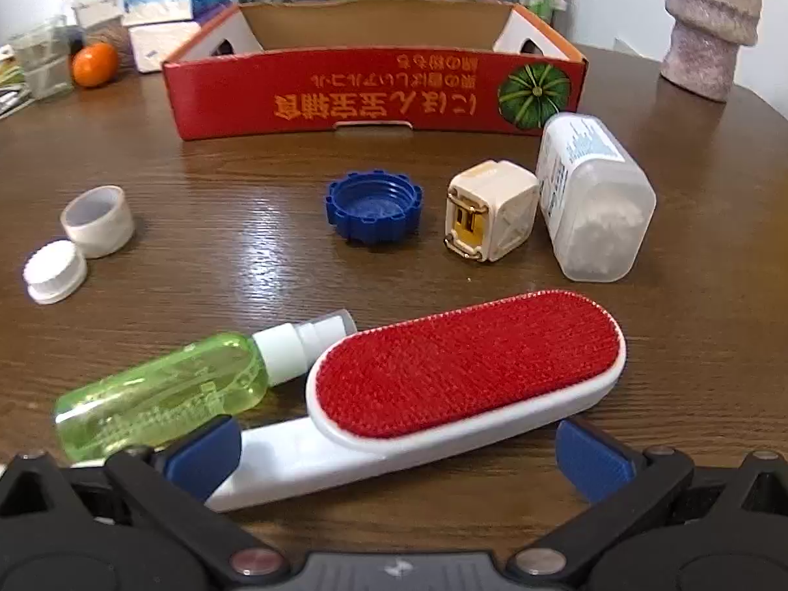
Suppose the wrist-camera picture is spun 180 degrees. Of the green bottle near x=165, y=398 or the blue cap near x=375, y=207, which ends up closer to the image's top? the green bottle
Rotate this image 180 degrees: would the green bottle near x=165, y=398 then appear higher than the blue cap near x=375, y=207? yes
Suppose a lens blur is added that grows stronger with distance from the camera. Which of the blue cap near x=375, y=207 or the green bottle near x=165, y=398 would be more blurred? the blue cap
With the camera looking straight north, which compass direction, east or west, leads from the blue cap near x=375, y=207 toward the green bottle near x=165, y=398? west
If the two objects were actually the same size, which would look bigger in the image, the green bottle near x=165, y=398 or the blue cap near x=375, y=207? the green bottle
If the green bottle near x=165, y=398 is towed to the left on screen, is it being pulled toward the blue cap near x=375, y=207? no
